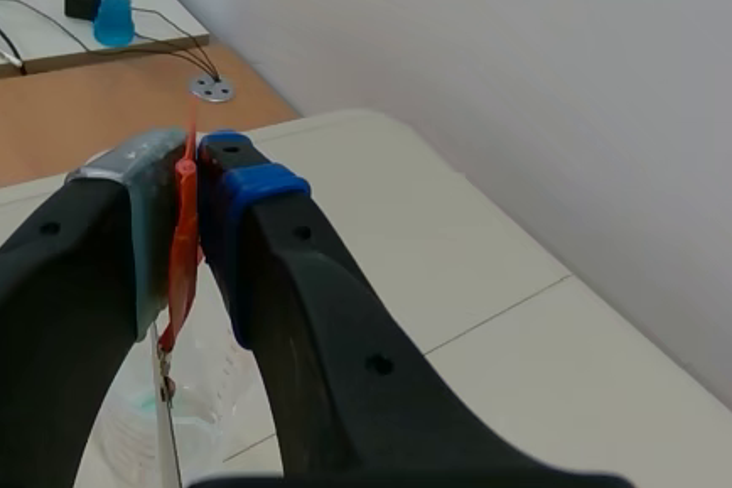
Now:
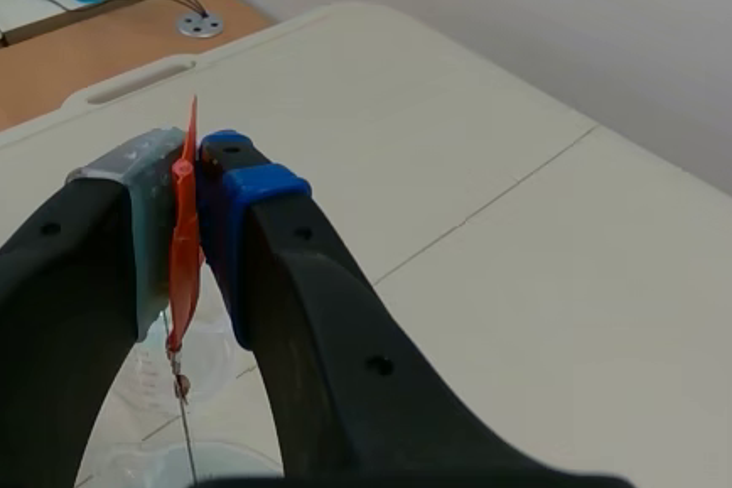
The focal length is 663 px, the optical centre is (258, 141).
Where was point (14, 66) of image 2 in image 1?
[29, 97]
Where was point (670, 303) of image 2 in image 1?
[614, 458]
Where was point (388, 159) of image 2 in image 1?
[380, 274]
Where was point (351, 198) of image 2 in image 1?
hidden
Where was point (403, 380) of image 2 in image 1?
on the gripper
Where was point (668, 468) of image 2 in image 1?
out of view
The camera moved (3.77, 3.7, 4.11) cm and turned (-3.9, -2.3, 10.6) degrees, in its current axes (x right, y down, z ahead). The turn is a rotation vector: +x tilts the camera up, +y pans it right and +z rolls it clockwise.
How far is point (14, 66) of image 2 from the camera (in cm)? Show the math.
Same point in image 1: (29, 97)
Lens distortion: small
With the camera's turn undone = (29, 97) rotated by (3.9, 2.3, -10.6) degrees = (49, 93)
Disparity in x = 49 - 14 = 35 px
Pixels from centre = 49 - 258 = -209 px
Depth = (focal length * move right - pixels from centre * move ahead) / disparity = (663 * 3.77 - (-209) * 4.11) / 35 = (2499.51 - (-858.99)) / 35 = 3358.5 / 35 = 96.0 cm
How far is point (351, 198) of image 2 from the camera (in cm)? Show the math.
Same point in image 1: hidden, so can't triangulate
Depth: about 47.1 cm
